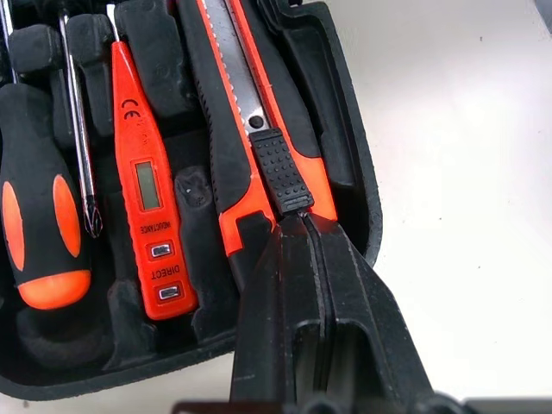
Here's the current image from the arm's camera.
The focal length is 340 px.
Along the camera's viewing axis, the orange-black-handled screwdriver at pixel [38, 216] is 11.2 centimeters out.
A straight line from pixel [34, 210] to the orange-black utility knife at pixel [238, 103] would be 7.6 centimeters long.
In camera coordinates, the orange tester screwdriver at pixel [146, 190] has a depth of 11.5 centimeters.
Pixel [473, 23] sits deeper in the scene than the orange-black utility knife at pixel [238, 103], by 3.0 centimeters.
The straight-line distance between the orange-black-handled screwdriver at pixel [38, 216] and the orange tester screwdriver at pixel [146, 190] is 3.6 centimeters.
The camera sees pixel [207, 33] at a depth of 12.3 centimeters.
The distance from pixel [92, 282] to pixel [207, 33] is 9.7 centimeters.
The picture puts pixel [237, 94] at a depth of 11.7 centimeters.
